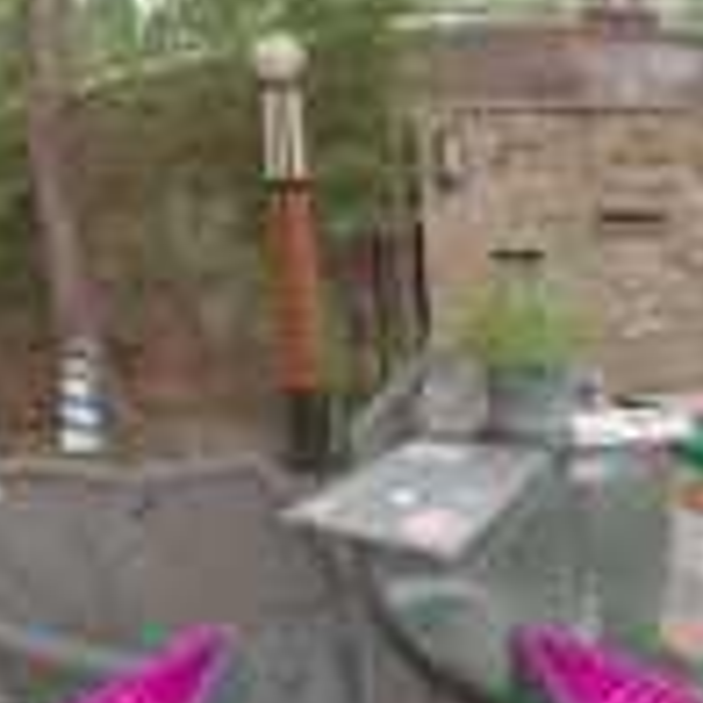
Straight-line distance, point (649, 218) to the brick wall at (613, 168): 0.4 m.
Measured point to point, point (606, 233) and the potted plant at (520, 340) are 3.1 m apart.
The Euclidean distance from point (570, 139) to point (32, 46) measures 3.1 m.
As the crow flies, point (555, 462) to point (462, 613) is 0.4 m.
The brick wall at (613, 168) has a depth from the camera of 3.5 m.
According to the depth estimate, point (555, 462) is 0.8 m from the camera.
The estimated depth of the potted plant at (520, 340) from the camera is 0.9 m.
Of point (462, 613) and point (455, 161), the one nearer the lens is point (462, 613).
